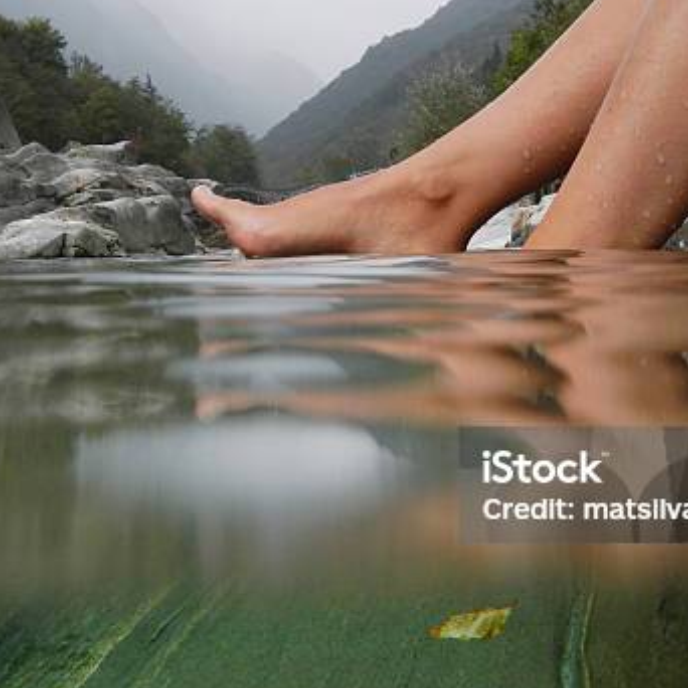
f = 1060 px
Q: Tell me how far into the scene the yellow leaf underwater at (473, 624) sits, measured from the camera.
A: 0.773 m
